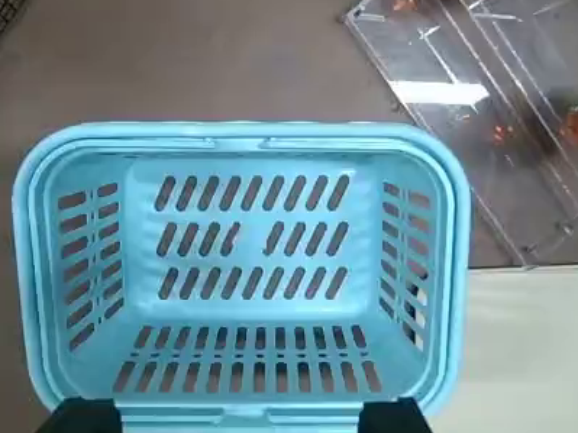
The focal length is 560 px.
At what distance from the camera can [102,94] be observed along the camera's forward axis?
1.808ft

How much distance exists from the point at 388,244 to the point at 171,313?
234 mm

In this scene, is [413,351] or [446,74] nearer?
[413,351]

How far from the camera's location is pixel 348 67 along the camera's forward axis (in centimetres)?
55.3

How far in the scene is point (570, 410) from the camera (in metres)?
0.613

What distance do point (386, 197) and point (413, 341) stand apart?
143mm

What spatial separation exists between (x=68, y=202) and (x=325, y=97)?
261mm

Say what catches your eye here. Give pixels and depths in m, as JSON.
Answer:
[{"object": "light blue shopping basket", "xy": [245, 142], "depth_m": 0.393}]

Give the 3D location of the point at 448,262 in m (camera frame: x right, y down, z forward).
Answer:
(0.115, 0.034, 0.406)

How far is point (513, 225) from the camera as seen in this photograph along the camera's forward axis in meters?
0.580

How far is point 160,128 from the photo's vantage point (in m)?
0.380

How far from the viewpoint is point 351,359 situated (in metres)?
0.498

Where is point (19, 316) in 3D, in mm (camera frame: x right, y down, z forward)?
(-287, 106, 585)

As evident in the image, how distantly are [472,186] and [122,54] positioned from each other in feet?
1.219

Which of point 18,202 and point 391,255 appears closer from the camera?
point 18,202

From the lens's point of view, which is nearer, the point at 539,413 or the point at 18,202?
the point at 18,202

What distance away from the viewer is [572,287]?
0.591 meters

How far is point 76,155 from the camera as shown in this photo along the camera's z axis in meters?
0.395
